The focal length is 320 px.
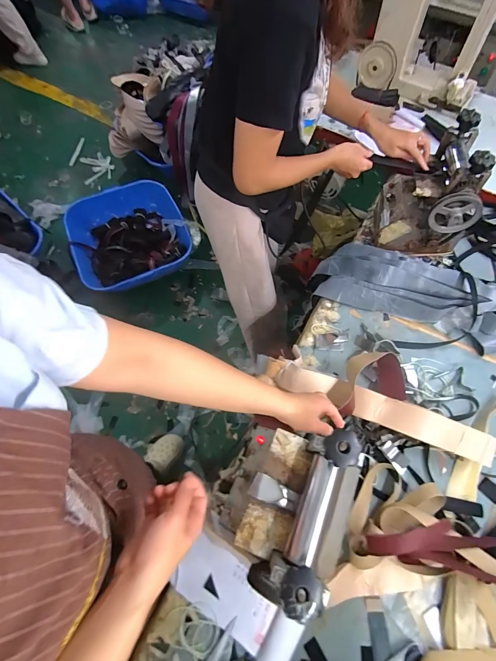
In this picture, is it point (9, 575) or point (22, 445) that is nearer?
point (9, 575)

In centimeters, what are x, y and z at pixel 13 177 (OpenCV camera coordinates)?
(-115.3, -77.2, 169.5)

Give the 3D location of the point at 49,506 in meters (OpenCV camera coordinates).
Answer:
(-0.138, 0.123, 0.246)

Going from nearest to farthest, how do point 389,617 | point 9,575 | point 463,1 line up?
1. point 9,575
2. point 389,617
3. point 463,1

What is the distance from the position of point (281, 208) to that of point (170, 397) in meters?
0.582

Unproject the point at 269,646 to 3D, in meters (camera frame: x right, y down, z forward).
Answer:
(0.038, 0.503, 0.532)

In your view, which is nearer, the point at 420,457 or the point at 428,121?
the point at 420,457

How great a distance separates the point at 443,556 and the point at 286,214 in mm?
782

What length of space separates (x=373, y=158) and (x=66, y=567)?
2.724 feet

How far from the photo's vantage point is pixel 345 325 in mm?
764

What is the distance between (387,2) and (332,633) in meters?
1.456

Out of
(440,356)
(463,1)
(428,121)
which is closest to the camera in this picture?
(440,356)

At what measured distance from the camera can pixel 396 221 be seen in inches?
29.26

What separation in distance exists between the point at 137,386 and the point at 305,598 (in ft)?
0.936

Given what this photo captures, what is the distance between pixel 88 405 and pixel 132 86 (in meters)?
1.395

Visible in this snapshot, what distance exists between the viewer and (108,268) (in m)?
1.487

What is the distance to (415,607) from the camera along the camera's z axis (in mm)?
538

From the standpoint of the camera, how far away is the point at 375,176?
69.99 inches

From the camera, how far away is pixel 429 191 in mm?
667

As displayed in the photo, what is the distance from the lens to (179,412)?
134.2 centimetres

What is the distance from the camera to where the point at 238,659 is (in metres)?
0.539

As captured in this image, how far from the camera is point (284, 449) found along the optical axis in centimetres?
48.6

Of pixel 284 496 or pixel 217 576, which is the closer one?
pixel 284 496
